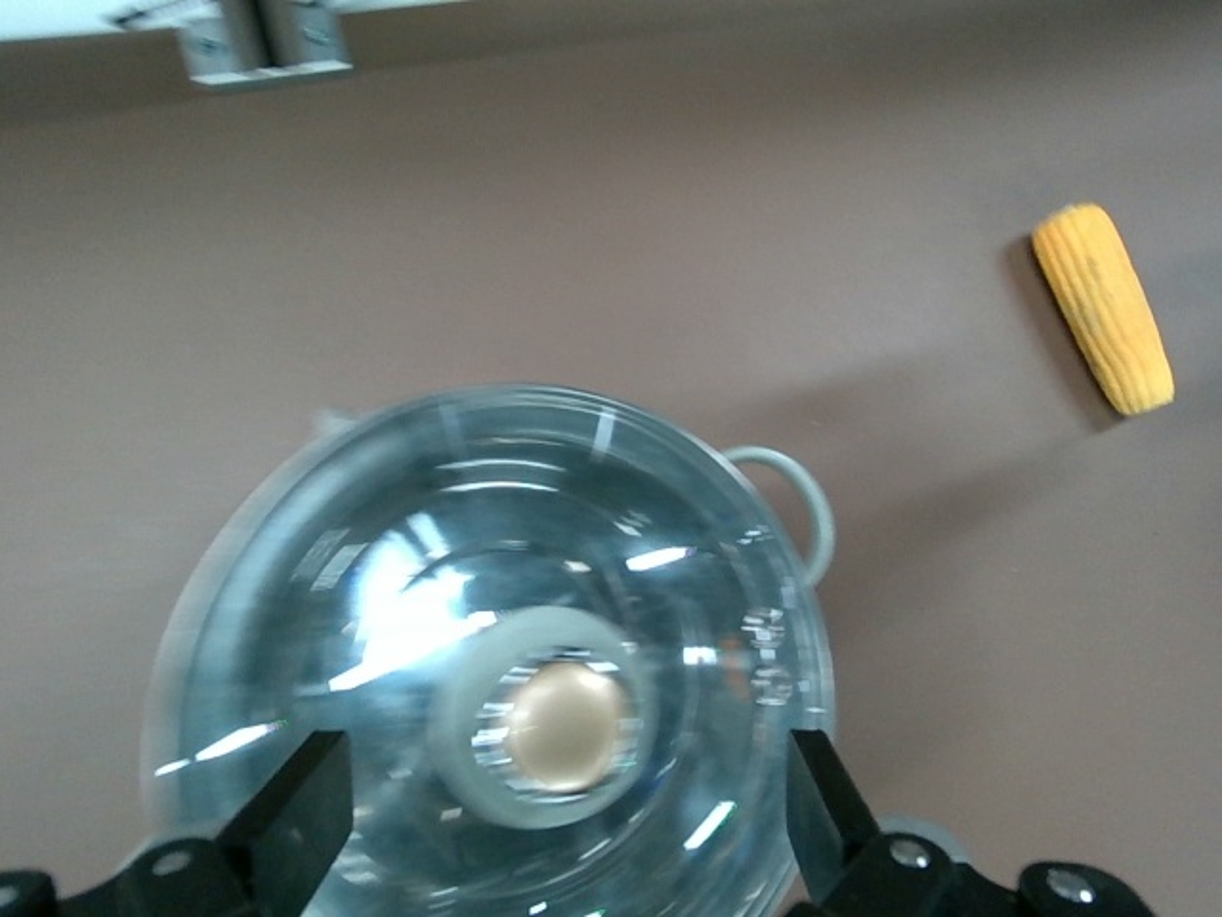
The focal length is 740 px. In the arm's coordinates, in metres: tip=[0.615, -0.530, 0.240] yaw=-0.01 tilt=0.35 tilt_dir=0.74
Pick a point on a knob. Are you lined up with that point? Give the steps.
Knob: at (566, 728)
Going straight down, the gripper lands at: (540, 713)
Gap right in the picture ~ 0.007 m
Gap up in the picture ~ -0.004 m
Picture right, in the arm's axes = (cos(yaw), sin(yaw)) = (cos(-0.01), sin(-0.01)) = (1.000, -0.010)
Picture up, in the arm's axes = (-sin(yaw), cos(yaw)) = (0.010, 1.000)
Move = gap right * picture right + gap up * picture up = 0.007 * (1.000, -0.010) + (-0.004) * (0.010, 1.000) = (0.007, -0.004) m
Goal = tip + move = (0.615, -0.530) + (0.007, -0.004) = (0.622, -0.534) m
Length of the move = sqrt(0.007**2 + (-0.004)**2) = 0.008 m
Lined up (within 0.02 m)? 0.008 < 0.02, so yes
